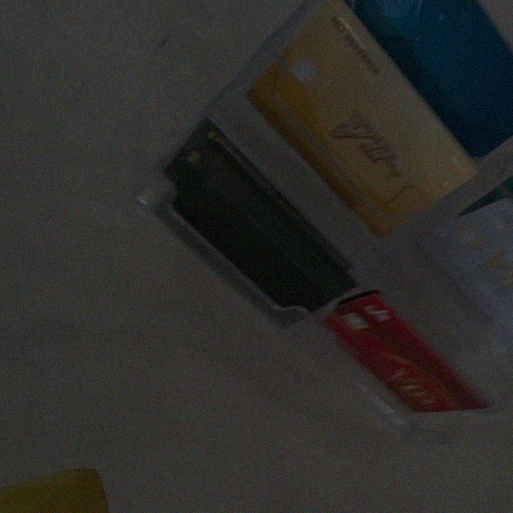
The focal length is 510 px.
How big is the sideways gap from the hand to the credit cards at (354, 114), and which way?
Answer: 13mm to the right.
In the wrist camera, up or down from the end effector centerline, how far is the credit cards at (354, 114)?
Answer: 51mm up.
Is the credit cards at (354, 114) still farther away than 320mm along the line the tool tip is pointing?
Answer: Nope.
